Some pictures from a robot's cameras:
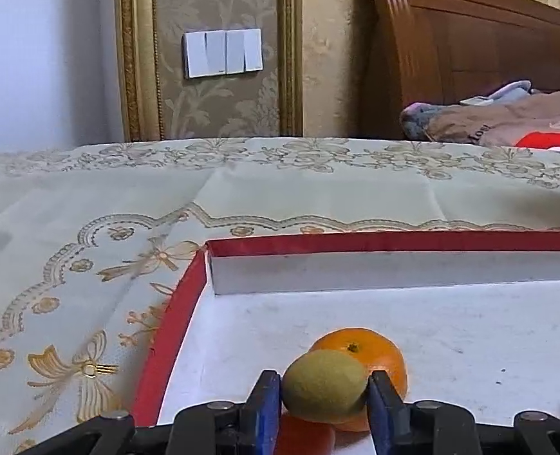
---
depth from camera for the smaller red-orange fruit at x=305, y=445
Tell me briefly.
Depth: 15.1 centimetres.

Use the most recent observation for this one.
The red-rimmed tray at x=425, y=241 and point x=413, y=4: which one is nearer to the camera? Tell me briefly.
Going with the red-rimmed tray at x=425, y=241.

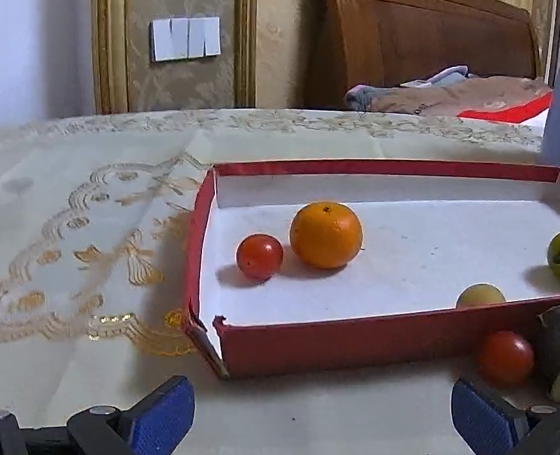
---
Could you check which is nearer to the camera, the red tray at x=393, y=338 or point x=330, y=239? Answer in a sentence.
I'd say the red tray at x=393, y=338.

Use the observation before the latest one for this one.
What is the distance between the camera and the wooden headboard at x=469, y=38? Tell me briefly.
Looks like 131.2 centimetres.

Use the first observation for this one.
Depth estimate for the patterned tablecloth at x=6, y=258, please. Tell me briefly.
Approximately 33.3 centimetres.

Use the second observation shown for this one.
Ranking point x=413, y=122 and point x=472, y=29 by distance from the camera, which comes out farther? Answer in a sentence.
That's point x=472, y=29.

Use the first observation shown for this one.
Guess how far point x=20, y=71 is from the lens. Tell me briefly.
Maybe 76.6 centimetres.

